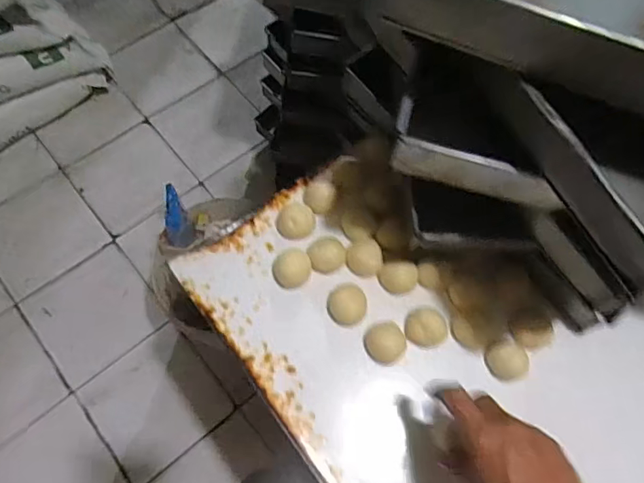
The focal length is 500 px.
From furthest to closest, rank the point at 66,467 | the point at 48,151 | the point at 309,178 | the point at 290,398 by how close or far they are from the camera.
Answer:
the point at 48,151
the point at 66,467
the point at 309,178
the point at 290,398

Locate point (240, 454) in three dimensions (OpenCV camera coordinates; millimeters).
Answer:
(-200, 523, 1223)

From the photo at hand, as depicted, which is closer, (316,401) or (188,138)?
(316,401)

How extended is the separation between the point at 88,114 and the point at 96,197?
0.888 ft

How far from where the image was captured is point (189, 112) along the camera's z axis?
5.184ft

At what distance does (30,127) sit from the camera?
1.468 m

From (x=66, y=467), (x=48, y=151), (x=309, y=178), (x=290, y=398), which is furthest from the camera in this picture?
(x=48, y=151)

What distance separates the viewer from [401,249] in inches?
24.15

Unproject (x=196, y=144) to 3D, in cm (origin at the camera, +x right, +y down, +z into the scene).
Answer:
(-38.4, -29.6, 152.1)

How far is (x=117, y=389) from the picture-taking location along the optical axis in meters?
1.285

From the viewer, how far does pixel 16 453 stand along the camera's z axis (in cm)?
124.8

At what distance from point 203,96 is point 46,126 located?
1.544 feet

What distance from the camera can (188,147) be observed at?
4.974ft

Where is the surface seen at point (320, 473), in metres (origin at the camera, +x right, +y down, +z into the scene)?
(-0.002, 0.250, 0.536)

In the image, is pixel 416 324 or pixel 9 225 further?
pixel 9 225

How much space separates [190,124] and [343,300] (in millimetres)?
1144

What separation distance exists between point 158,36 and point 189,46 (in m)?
0.097

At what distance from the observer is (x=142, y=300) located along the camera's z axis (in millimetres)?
1367

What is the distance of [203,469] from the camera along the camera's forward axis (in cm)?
121.9

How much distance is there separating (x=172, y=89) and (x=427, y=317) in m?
1.317

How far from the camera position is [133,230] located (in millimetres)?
1431

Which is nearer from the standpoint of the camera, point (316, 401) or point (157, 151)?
point (316, 401)

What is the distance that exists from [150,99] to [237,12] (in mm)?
418
